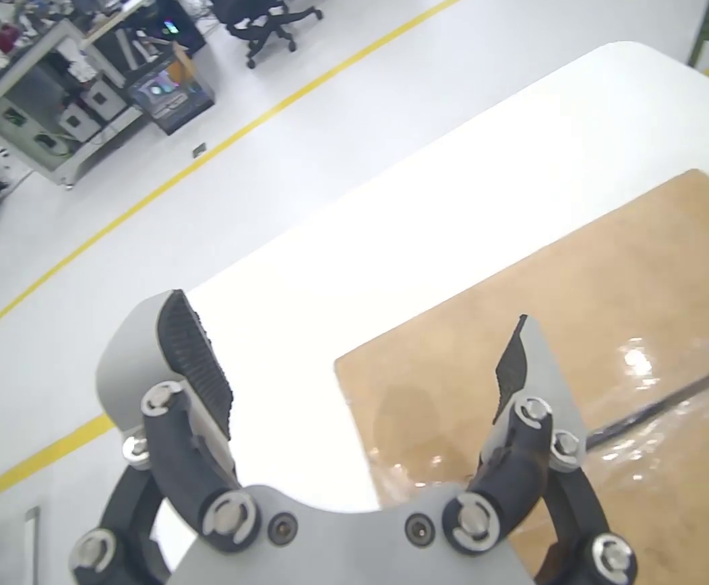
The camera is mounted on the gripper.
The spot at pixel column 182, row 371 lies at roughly 9.1 cm from the camera.
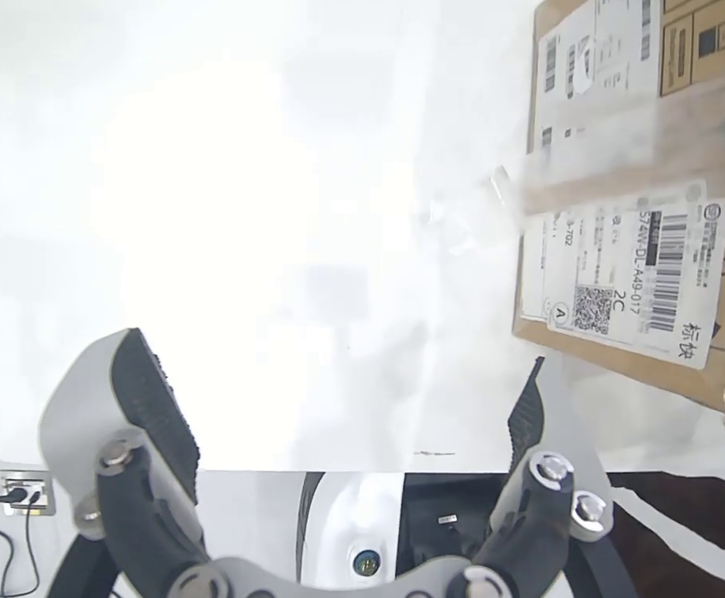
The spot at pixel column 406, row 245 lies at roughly 27.9 cm from the camera.
